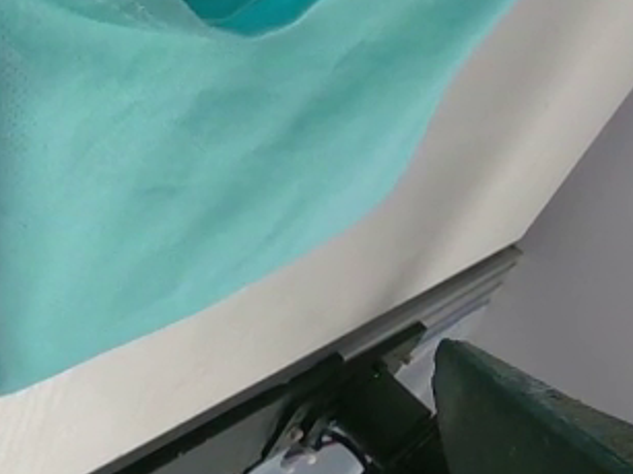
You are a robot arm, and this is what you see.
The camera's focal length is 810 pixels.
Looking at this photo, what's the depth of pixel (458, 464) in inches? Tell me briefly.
Pixel (458, 464) is at a depth of 5.4 inches.
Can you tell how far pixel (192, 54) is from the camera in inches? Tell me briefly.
The depth of pixel (192, 54) is 7.8 inches.
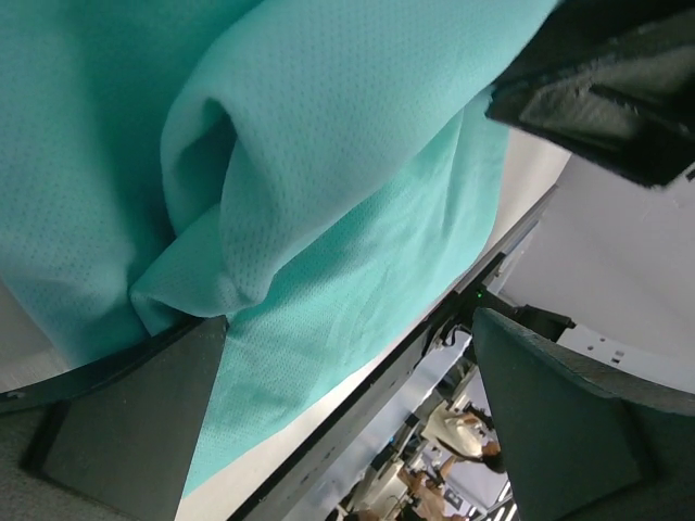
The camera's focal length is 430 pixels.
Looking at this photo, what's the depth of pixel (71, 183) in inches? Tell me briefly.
Pixel (71, 183) is at a depth of 3.3 inches.
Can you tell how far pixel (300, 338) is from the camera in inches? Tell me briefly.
The depth of pixel (300, 338) is 6.3 inches.
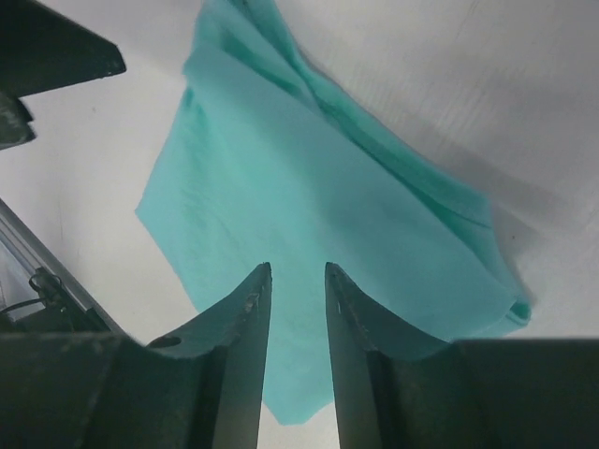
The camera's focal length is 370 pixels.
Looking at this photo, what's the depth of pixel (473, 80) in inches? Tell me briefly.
Pixel (473, 80) is at a depth of 6.3 inches.
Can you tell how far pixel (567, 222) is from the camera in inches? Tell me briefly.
The depth of pixel (567, 222) is 6.2 inches.
